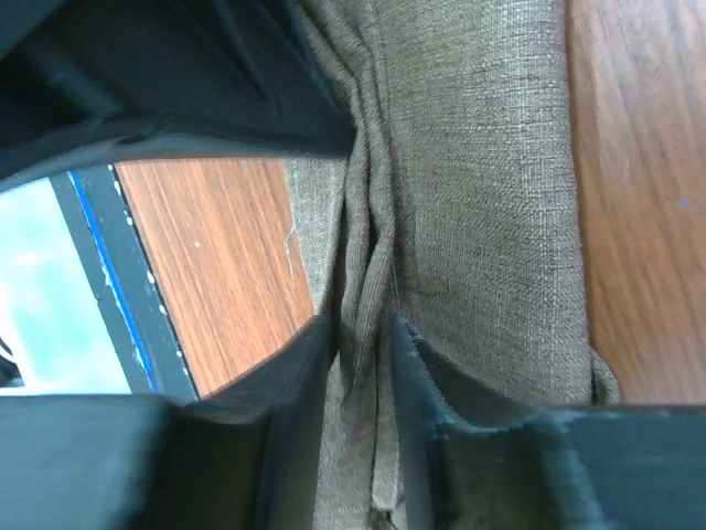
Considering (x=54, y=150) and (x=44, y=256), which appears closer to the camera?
(x=54, y=150)

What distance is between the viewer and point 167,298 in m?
0.300

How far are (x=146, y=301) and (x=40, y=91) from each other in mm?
271

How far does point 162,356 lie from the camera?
0.328 metres

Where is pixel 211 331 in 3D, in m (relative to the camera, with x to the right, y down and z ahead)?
(-0.095, 0.038, 0.274)

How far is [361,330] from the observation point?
0.491 feet

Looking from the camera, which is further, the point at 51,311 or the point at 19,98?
the point at 51,311

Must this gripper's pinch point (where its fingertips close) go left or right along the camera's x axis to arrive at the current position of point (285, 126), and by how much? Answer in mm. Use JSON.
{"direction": "left", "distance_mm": 20}

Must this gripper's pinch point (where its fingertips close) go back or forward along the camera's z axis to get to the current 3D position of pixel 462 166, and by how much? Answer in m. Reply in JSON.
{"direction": "back", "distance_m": 0.023}

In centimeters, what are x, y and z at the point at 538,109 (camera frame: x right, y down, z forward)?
(4.5, -4.1, 10.9)

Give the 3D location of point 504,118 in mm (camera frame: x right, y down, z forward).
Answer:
(38, -40, 113)

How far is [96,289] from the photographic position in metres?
0.367

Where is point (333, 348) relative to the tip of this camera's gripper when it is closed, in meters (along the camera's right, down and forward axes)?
(-0.009, 0.010, 0.007)

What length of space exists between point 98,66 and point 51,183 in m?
0.352

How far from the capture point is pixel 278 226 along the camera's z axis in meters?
0.203

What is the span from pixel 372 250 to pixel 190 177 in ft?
0.460

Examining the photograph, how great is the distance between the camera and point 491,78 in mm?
113

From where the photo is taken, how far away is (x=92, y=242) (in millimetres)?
346

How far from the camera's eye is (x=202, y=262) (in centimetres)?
25.7

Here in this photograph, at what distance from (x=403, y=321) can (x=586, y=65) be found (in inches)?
3.35

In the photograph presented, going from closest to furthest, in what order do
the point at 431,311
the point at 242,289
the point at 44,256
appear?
the point at 431,311
the point at 242,289
the point at 44,256

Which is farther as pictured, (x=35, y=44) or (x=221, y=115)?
(x=221, y=115)

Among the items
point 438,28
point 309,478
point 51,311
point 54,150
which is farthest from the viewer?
point 51,311

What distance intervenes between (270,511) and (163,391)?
1.038 ft

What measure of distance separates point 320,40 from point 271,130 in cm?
4.6

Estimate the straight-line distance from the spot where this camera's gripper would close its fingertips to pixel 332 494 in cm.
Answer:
6.6

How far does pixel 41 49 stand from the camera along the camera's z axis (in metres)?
0.073
